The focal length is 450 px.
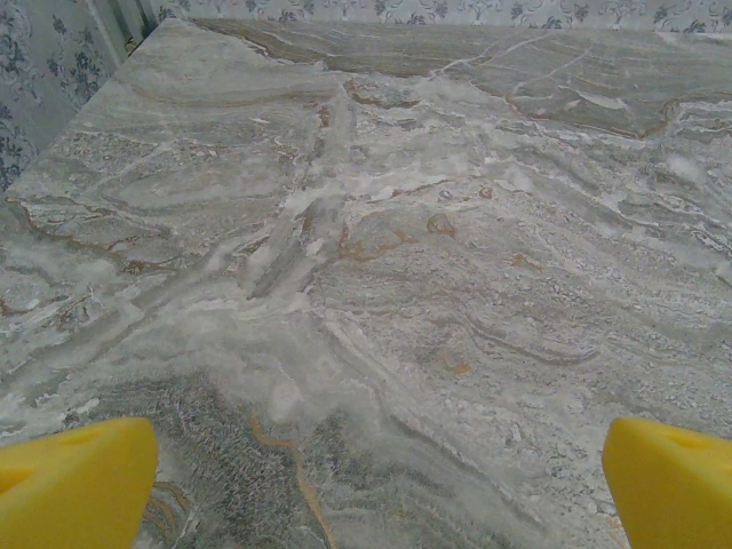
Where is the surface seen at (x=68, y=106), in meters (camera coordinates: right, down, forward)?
(-0.247, -0.137, 0.361)

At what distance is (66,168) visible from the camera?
25.3cm

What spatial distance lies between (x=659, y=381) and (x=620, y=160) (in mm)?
133

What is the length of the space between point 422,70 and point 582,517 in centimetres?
27.9

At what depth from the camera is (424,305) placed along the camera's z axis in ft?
0.62

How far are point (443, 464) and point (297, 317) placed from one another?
3.17 inches

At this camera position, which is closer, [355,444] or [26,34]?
[355,444]

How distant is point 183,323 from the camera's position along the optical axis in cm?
18.7

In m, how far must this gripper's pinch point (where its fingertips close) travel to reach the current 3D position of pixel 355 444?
0.07

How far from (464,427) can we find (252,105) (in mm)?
235

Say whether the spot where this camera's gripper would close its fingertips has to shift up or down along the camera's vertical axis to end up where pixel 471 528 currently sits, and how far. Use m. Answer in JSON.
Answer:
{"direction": "down", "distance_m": 0.043}

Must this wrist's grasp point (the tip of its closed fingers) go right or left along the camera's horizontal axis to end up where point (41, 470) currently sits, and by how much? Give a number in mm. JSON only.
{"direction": "left", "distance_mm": 53}

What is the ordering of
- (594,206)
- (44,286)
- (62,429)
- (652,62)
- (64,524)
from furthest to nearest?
(652,62) → (594,206) → (44,286) → (62,429) → (64,524)

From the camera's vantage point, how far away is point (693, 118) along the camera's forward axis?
0.27m

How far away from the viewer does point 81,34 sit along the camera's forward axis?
36.5cm

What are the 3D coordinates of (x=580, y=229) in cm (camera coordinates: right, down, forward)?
(10.0, -2.2, 21.4)

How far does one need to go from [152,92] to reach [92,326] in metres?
0.19

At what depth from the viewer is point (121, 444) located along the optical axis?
0.08m

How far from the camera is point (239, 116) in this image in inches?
11.08

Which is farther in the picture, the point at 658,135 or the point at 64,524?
the point at 658,135

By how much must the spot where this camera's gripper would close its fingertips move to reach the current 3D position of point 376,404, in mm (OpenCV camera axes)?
(1, 12, 70)

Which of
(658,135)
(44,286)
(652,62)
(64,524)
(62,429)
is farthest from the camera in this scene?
(652,62)

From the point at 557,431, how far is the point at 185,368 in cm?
13.9

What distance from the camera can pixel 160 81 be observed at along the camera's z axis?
1.018 ft

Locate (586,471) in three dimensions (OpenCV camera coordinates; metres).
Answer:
(0.071, 0.065, 0.147)

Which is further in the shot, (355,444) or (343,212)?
(343,212)

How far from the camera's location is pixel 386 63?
1.043 ft
